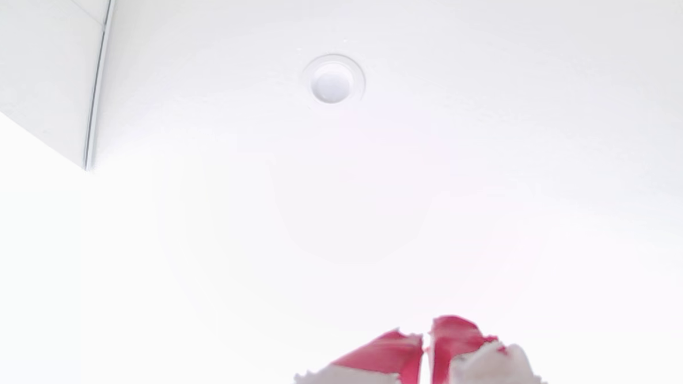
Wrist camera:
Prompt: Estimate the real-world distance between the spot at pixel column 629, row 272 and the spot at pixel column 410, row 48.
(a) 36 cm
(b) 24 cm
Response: a

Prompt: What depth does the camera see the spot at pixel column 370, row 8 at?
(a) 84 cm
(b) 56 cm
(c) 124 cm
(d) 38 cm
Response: a

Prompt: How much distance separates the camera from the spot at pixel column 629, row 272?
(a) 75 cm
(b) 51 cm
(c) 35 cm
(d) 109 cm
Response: a

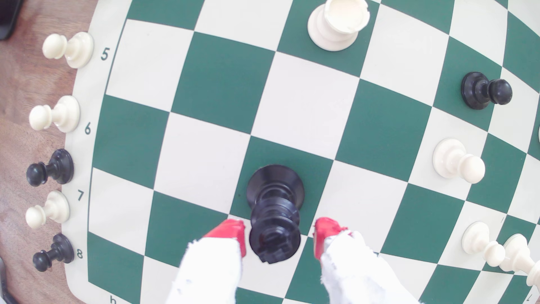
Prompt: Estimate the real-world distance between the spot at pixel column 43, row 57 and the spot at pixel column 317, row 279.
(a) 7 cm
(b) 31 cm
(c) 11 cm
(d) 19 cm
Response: d

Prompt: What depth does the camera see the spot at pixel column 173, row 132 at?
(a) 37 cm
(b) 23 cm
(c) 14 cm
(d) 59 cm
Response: c

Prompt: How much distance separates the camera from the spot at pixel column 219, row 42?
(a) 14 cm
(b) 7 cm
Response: a

